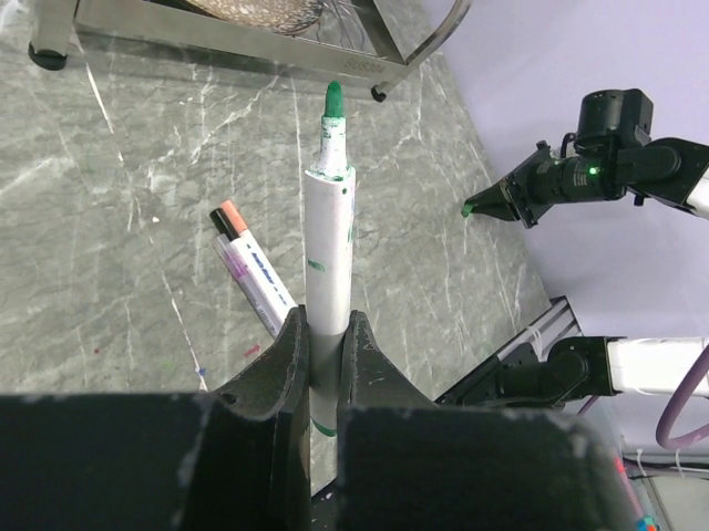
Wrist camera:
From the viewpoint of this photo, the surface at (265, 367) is 3.6 in away.
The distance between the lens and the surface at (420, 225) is 22.2 in.
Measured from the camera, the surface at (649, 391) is 16.8 in away.
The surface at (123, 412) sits 1.3 in from the camera.
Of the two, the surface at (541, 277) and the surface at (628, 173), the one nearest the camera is the surface at (628, 173).
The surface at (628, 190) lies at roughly 19.0 in from the camera.
